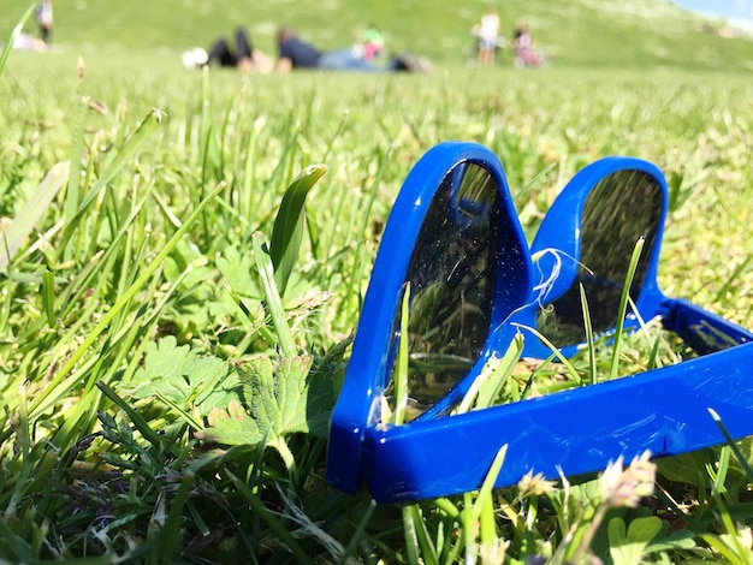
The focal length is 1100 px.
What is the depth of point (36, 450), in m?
0.182
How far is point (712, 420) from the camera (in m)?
0.176
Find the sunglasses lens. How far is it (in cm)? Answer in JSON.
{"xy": [452, 283], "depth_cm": 19.4}
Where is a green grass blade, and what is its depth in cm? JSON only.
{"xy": [123, 299], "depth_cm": 19.7}
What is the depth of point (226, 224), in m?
0.272
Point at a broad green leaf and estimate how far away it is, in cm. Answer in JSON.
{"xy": [291, 225], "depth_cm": 19.6}
